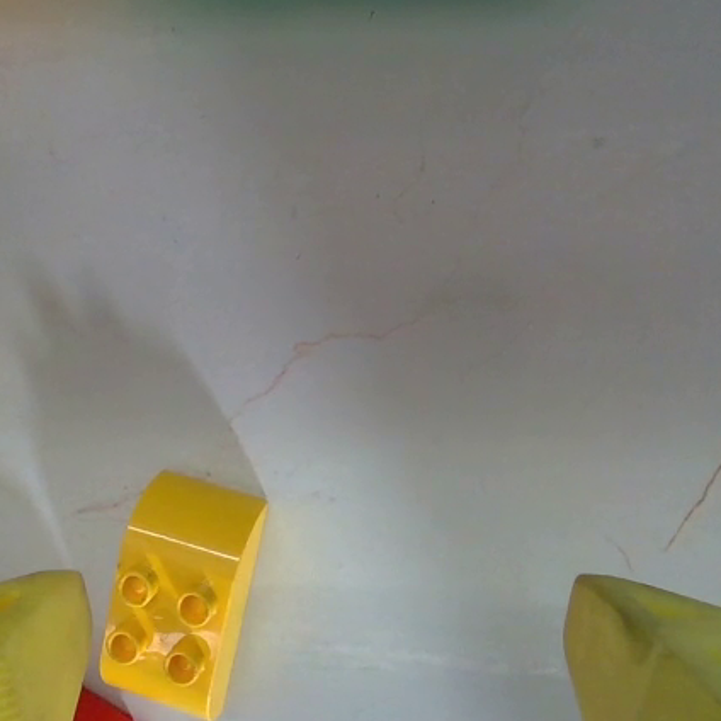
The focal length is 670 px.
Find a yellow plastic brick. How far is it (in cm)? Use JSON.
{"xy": [189, 553], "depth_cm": 16.6}
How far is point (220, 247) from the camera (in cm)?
17.9
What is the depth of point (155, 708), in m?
0.194
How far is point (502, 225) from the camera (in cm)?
16.4
